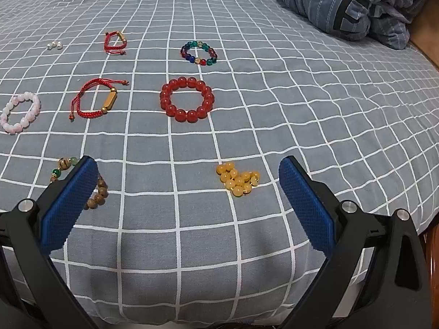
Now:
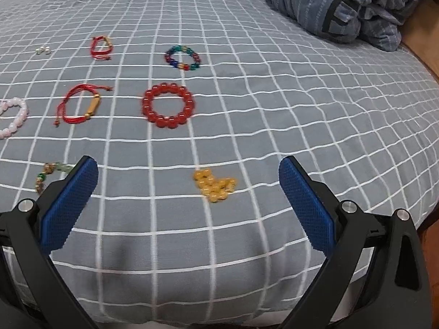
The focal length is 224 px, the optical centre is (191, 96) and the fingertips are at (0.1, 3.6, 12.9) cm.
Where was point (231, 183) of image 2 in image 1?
[254, 176]
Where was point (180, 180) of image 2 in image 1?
[203, 174]
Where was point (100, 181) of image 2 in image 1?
[119, 176]
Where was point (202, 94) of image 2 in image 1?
[221, 88]
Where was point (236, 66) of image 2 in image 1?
[252, 61]
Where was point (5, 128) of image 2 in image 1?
[17, 124]
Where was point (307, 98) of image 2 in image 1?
[322, 93]
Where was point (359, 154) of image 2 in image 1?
[375, 148]
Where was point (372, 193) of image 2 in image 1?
[388, 186]
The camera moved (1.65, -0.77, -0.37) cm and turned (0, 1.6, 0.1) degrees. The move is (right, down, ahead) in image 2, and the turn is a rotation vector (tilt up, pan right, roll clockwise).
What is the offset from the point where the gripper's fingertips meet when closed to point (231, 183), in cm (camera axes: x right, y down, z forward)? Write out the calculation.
Match in image 1: (254, 176)
Lens distortion: too large to triangulate
Depth ≈ 21.1 cm
Right of the camera ≈ 4.0 cm
Down from the camera ≈ 8.7 cm
From the fingertips = (right, down, depth) - fingertips = (4.0, 8.7, 21.1) - (0.1, 3.6, 12.9) = (3.9, 5.1, 8.2) cm
Between the fingers? no
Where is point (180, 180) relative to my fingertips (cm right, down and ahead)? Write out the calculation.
Match in image 1: (203, 174)
Lens distortion: small
With the camera's turn undone = (203, 174) rotated by (0, -1.6, -0.1) degrees = (197, 174)
Parallax in x = 197 - 180 = 17 px
Pixels from centre = 197 - 191 = 6 px
Depth = (focal length * move right - pixels from centre * move ahead) / parallax = (224 * 1.65 - 6 * (-0.37)) / 17 = (369.6 - (-2.22)) / 17 = 371.82 / 17 = 21.9 cm
Right of the camera ≈ -1.1 cm
Down from the camera ≈ 8.6 cm
From the fingertips = (right, down, depth) - fingertips = (-1.1, 8.6, 21.9) - (0.1, 3.6, 12.9) = (-1.2, 5.0, 9.0) cm
Between the fingers? no
